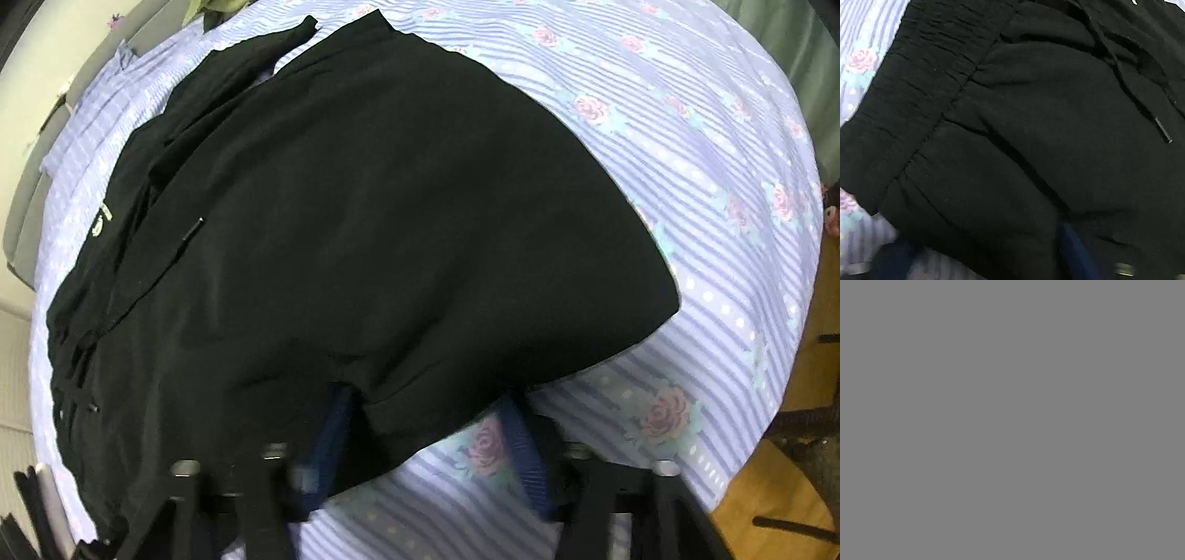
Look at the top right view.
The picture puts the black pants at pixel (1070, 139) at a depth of 4.4 inches.
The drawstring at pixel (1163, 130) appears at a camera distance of 5.5 inches.
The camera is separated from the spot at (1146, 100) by 5.8 inches.
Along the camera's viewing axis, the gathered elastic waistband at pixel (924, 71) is 4.3 inches out.
